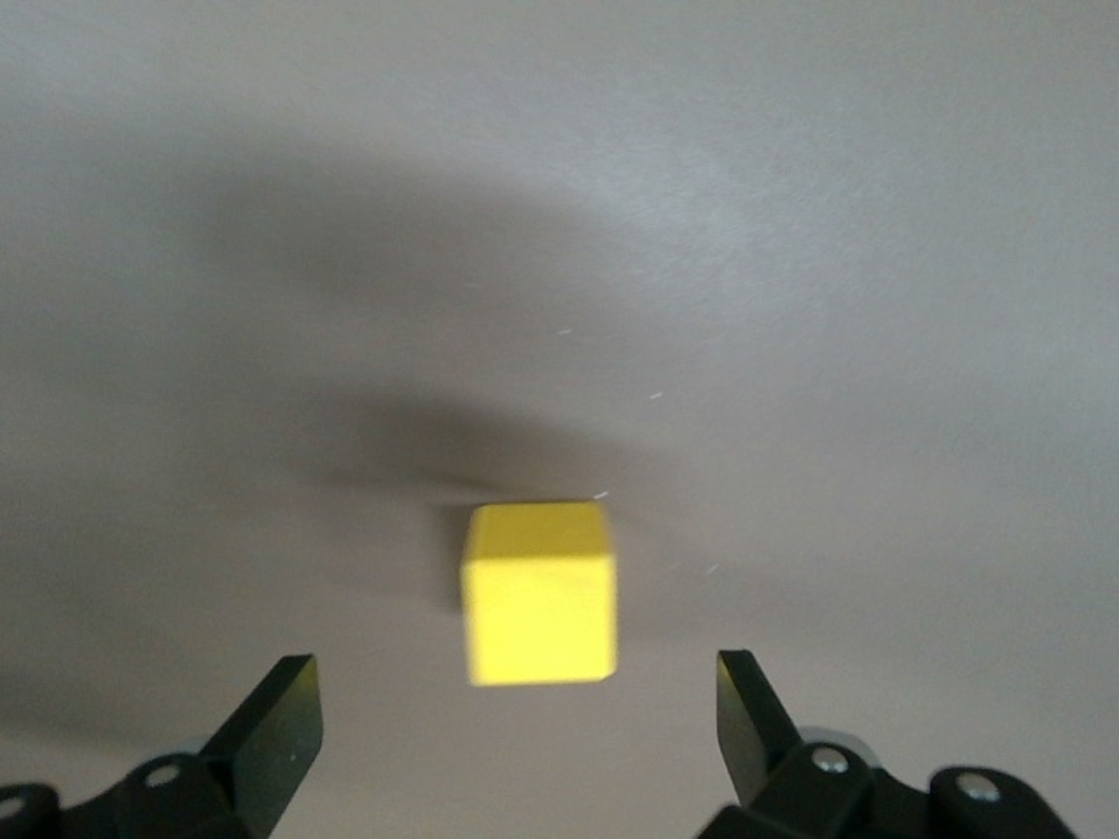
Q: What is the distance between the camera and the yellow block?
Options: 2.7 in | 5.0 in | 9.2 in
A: 9.2 in
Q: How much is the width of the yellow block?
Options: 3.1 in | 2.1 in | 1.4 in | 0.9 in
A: 2.1 in
